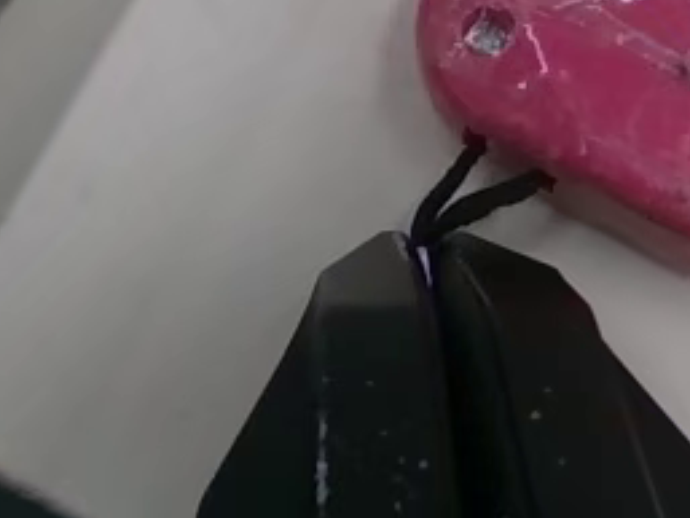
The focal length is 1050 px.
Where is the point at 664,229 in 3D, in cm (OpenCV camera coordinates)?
(2.8, -0.3, 9.2)

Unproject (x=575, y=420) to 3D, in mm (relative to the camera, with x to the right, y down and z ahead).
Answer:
(15, 11, 70)

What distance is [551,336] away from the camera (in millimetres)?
81

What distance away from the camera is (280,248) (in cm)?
10.4

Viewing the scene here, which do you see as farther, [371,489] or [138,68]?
[138,68]

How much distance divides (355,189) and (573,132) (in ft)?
0.078

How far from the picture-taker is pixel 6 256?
0.106 meters

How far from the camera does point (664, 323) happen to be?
10.1 cm

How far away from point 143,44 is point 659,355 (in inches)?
2.36

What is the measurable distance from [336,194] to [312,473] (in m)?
0.043

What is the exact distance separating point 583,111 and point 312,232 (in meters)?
0.029

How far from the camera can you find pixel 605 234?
0.333ft

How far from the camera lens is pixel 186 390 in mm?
103

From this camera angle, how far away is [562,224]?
0.103m

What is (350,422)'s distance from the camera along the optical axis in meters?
0.068

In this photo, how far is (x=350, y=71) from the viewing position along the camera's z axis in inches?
4.16

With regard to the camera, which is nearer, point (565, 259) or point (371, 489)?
point (371, 489)

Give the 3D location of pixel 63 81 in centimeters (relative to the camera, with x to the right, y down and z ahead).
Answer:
(-2.9, -1.8, 10.7)

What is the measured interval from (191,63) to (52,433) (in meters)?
0.039
